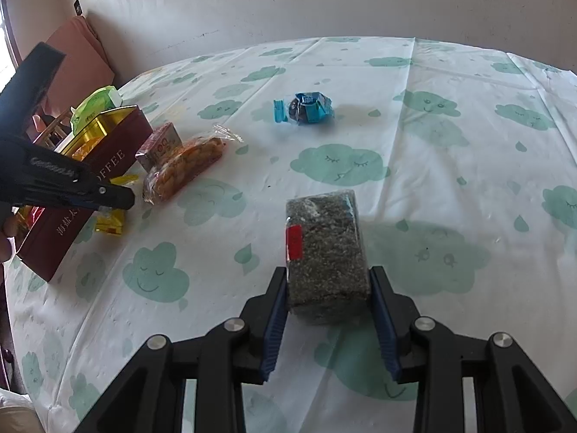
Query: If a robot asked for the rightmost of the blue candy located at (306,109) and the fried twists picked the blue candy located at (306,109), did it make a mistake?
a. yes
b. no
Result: b
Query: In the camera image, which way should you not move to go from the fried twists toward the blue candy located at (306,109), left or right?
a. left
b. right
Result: a
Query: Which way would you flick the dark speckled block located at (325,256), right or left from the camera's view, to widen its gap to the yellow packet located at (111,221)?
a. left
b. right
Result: b
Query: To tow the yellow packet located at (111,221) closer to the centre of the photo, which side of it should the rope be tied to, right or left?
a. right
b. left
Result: a
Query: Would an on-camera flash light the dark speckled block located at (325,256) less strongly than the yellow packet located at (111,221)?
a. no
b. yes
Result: a
